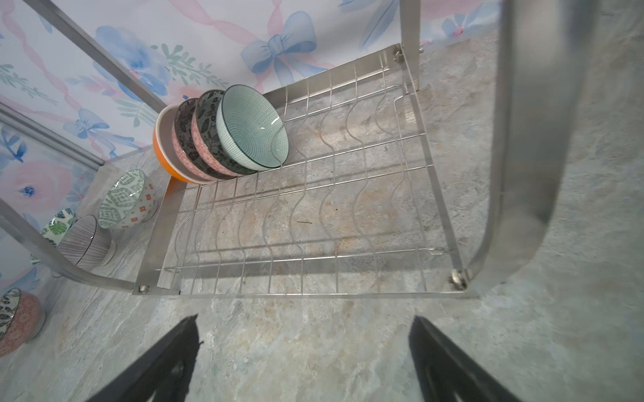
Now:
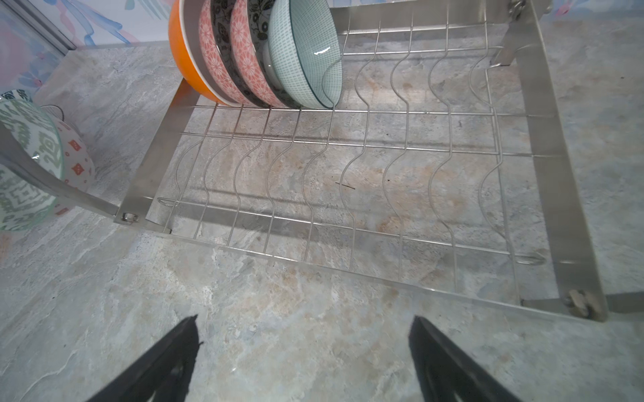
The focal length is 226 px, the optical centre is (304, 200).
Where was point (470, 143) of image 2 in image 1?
[395, 162]
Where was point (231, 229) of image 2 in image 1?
[223, 280]
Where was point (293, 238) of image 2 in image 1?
[270, 275]
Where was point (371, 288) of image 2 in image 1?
[333, 304]
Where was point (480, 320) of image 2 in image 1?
[421, 311]
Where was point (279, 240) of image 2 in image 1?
[259, 280]
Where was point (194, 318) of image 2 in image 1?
[202, 361]
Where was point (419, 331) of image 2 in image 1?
on the gripper
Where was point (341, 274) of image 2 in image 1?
[308, 297]
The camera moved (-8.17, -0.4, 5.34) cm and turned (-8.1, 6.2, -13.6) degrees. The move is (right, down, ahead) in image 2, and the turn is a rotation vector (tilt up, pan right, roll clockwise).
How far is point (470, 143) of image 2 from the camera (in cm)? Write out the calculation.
In image 1: (395, 162)
Lens distortion: small
Corrected for the turn = (395, 162) rotated by (8.1, -6.2, 13.6) degrees = (380, 150)
Shift in x = 380 − 470 = -90 px
Pixels from centre = 380 − 304 = 76 px
Depth = (focal length × move right − pixels from centre × move ahead) / shift = (226 × (-8.17) − 76 × 5.34) / (-90) = (-1846.42 − 405.84) / (-90) = -2252.26 / (-90) = 25.0 cm
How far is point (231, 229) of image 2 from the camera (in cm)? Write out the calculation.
In image 1: (223, 280)
Lens distortion: small
Corrected for the turn = (223, 280) rotated by (8.1, -6.2, 13.6) degrees = (184, 225)
Shift in x = 184 − 231 = -47 px
Pixels from centre = 184 − 304 = -120 px
Depth = (focal length × move right − pixels from centre × move ahead) / shift = (226 × (-8.17) − (-120) × 5.34) / (-47) = (-1846.42 − (-640.8)) / (-47) = -1205.62 / (-47) = 25.7 cm
